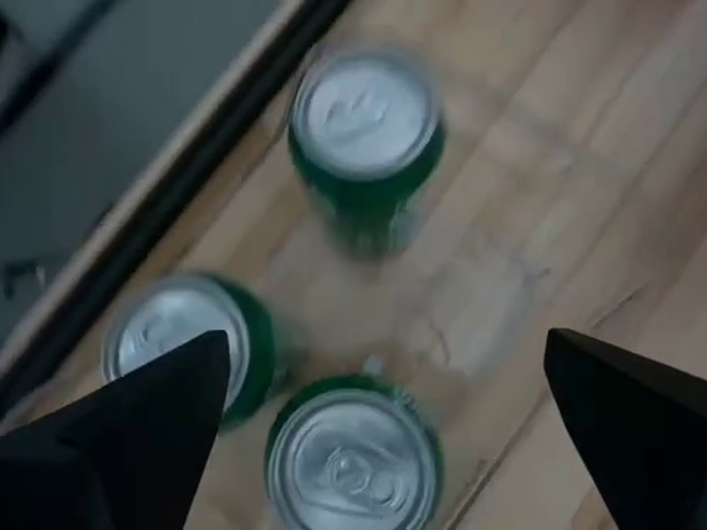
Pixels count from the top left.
How far does the camera sit from pixel (669, 346)? Answer in inches.
10.9 inches
How far does the camera sit from pixel (631, 122)? Answer in inches.
12.0 inches
How far does the camera sit from pixel (231, 508)? Answer in inches.
10.6 inches
How far does the camera sit from pixel (106, 49)? Answer in inches.
52.0 inches
How far does the camera sit from pixel (607, 40)? Answer in inches.
12.5 inches
How far does the camera sit from pixel (117, 454)? Answer in inches.
2.4 inches
Please report the distance between the lens and pixel (532, 248). Answer in inches.
11.5 inches
Between pixel (231, 508) and pixel (607, 40), what's the distance? Answer in inches.
14.8 inches
